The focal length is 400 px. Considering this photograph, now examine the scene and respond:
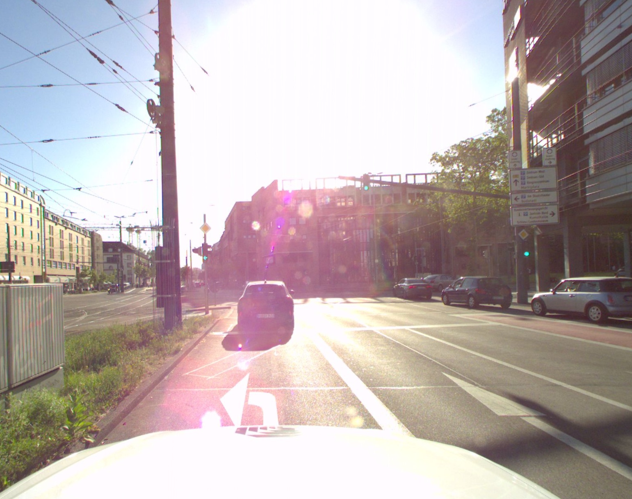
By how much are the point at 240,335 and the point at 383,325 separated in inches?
177

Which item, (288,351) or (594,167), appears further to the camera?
(594,167)

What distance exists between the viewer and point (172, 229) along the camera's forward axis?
1028 cm

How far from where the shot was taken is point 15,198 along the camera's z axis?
69.1 m

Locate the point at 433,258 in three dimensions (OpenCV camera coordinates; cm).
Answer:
(2043, 192, 7567)

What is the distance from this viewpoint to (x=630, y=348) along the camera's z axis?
8802 millimetres

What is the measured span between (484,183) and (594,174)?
24641 millimetres

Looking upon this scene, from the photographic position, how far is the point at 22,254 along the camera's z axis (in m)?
70.9

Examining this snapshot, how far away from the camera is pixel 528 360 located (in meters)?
7.43

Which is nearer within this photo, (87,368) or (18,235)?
(87,368)

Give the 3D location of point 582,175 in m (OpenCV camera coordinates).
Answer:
(14.14, -3.87, 24.18)

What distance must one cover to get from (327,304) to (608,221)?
642 inches

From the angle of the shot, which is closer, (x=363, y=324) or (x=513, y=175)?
(x=363, y=324)

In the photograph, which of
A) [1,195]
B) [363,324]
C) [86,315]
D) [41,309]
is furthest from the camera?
[1,195]

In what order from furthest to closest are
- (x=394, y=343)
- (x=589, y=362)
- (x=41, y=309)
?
1. (x=394, y=343)
2. (x=589, y=362)
3. (x=41, y=309)

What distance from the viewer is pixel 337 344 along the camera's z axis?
29.6 feet

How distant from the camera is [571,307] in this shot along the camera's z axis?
14.3 metres

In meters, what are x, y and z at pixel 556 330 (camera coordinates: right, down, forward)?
(6.25, 2.17, 11.49)

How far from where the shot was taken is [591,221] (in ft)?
81.7

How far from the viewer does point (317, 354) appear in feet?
25.8

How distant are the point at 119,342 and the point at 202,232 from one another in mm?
9669

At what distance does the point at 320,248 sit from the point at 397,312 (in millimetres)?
58873

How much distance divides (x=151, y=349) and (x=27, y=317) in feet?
13.3
